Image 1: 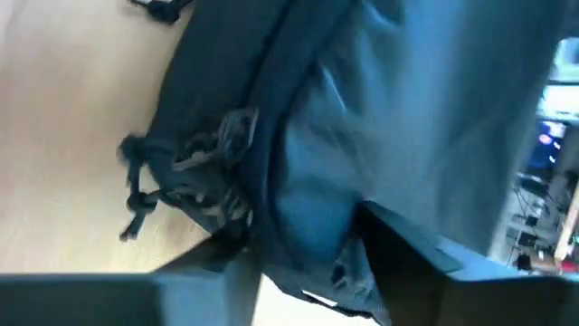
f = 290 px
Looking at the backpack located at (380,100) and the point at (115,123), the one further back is the point at (115,123).
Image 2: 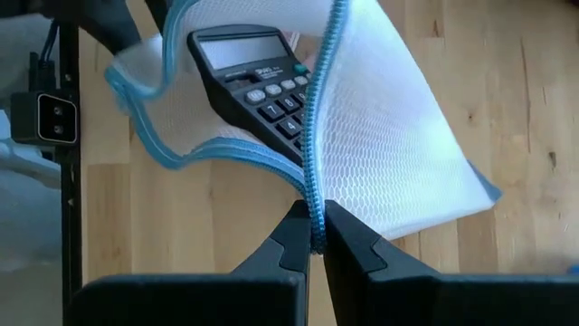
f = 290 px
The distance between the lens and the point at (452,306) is 3 centimeters.
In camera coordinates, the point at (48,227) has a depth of 31 centimeters.
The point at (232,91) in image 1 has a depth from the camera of 11 centimeters.
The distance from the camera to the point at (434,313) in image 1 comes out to 6 centimeters.
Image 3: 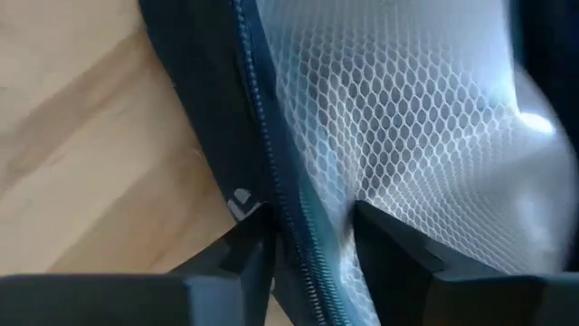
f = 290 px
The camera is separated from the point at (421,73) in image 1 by 12 centimeters.
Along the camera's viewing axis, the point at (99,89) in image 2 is 31 centimeters out.
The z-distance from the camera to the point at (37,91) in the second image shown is 26 centimeters.
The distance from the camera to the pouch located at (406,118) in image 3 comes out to 13 centimeters.
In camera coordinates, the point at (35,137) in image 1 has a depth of 11 centimeters.
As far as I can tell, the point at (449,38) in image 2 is 32 centimeters from the camera.
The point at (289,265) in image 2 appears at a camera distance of 6 centimeters.
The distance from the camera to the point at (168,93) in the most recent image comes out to 13 centimeters.
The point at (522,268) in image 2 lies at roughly 32 centimeters from the camera.
